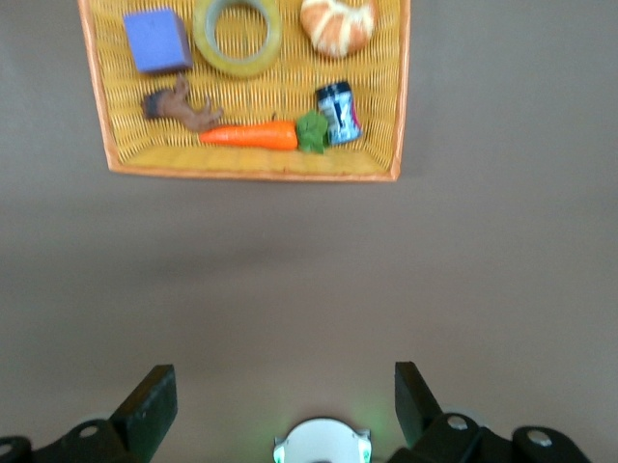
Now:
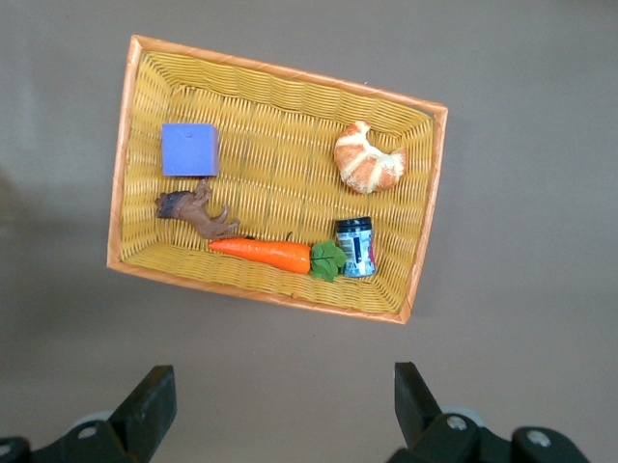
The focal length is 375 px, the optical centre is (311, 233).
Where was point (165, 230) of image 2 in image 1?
[156, 132]
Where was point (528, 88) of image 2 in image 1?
out of view
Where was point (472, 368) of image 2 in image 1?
[471, 218]
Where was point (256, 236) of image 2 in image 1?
[242, 123]
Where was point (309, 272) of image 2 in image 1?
[297, 147]
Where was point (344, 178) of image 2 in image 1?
[315, 45]
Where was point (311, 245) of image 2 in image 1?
[295, 120]
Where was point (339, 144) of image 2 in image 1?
[304, 7]
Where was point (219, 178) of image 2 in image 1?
[195, 71]
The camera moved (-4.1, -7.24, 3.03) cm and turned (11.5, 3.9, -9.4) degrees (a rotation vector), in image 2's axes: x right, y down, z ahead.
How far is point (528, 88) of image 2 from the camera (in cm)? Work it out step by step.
Same point in image 1: out of view, so can't triangulate
Depth ≈ 53.4 cm
